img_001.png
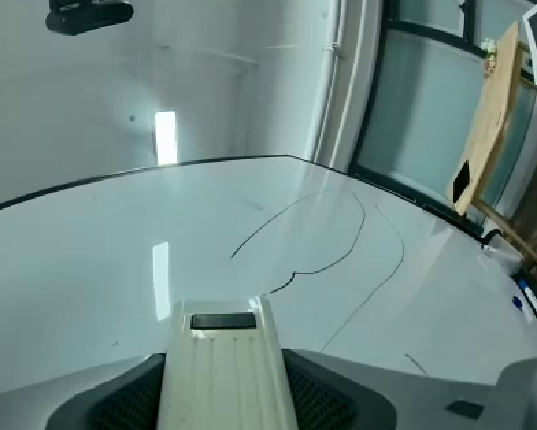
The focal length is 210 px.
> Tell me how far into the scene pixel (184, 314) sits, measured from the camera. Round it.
0.08 m.
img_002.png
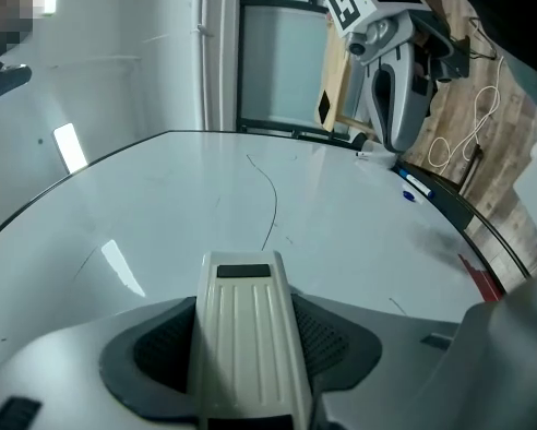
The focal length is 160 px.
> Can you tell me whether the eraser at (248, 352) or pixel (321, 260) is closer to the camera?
The eraser at (248, 352).
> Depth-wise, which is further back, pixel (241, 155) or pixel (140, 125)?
Pixel (140, 125).
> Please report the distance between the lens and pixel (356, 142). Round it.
1.43 m.
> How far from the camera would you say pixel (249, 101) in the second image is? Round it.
2.15 m.
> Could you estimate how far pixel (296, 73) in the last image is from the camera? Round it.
1.86 m.
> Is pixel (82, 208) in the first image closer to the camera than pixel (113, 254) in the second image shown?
No.
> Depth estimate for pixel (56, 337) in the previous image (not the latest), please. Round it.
0.07 m.
